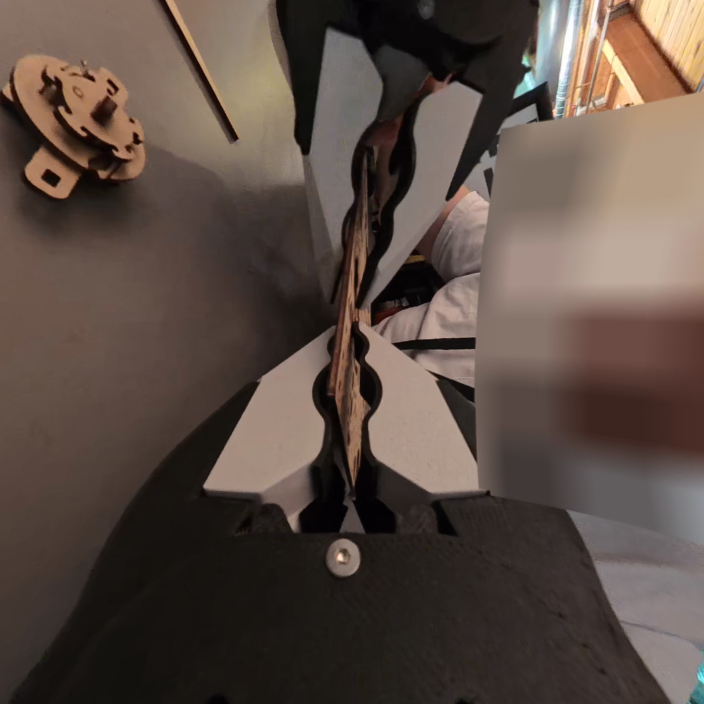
Between pixel (4, 511) and pixel (325, 107), the one that comes first in depth is pixel (4, 511).
A straight line from pixel (344, 323) to pixel (209, 345) would be 6.4 centimetres long.
The camera sees pixel (236, 449) at a depth of 7.4 centimetres.
Of pixel (307, 14) and pixel (466, 161), the lower depth value goes to pixel (307, 14).
The camera sees pixel (344, 323) at a depth of 11.4 centimetres.
Looking through the camera, pixel (209, 345) is about 13.2 centimetres away.
The distance separating pixel (307, 14) and pixel (325, 107) is roughly 2.7 centimetres.
In the real scene, pixel (466, 161) and pixel (236, 449) are separated by 14.4 centimetres, point to point.
